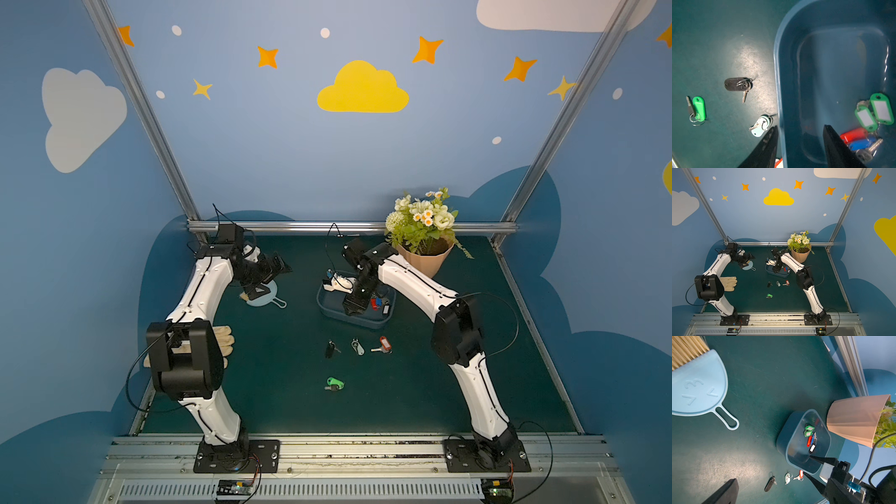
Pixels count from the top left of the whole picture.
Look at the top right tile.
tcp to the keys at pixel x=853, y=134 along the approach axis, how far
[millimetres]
about 47 mm
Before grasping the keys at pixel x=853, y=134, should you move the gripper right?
yes
